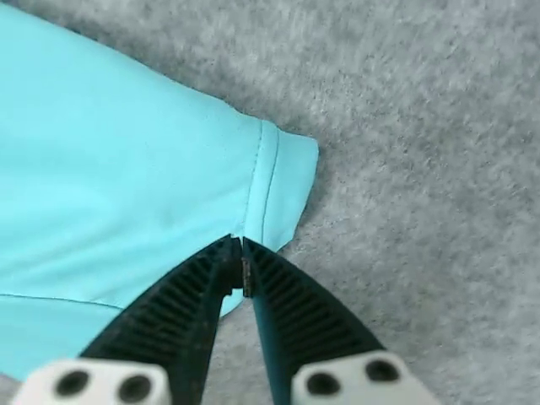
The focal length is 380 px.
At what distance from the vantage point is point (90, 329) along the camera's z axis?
199mm

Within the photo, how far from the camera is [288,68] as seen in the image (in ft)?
0.506

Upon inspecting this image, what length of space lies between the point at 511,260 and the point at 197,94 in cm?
17.1

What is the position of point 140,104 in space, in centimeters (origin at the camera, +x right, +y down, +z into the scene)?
(-5.0, -3.8, 15.5)

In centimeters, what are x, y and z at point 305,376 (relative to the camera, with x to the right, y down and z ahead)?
(0.8, 3.5, 7.5)

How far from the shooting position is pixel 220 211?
0.173 meters

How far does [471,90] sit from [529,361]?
0.169 m

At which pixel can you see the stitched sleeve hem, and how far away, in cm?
(268,180), 16.6 cm

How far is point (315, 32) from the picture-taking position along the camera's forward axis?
5.84 inches

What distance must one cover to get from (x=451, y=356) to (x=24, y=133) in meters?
0.246

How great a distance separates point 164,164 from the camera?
0.542 ft

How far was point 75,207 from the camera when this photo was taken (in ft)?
0.563

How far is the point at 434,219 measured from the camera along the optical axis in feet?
0.599

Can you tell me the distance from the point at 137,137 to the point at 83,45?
0.129 feet

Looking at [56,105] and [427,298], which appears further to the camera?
[427,298]

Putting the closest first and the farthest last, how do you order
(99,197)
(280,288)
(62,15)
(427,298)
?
(280,288) < (62,15) < (99,197) < (427,298)

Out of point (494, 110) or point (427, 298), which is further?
point (427, 298)

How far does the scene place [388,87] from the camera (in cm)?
15.7
